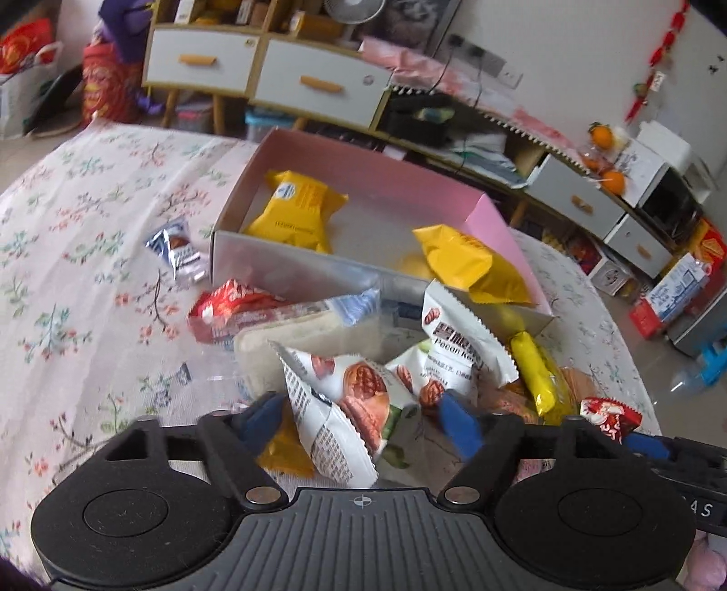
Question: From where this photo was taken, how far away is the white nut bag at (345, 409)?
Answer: About 12.4 cm.

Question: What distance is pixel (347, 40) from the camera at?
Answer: About 79.1 cm.

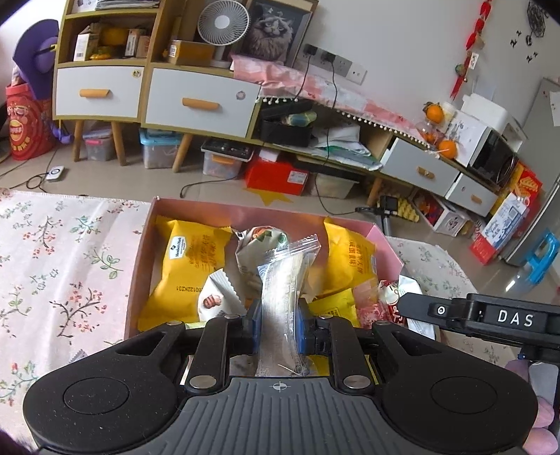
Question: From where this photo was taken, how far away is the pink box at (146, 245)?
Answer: About 18.0 cm.

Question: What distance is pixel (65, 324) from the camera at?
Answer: About 14.1 cm.

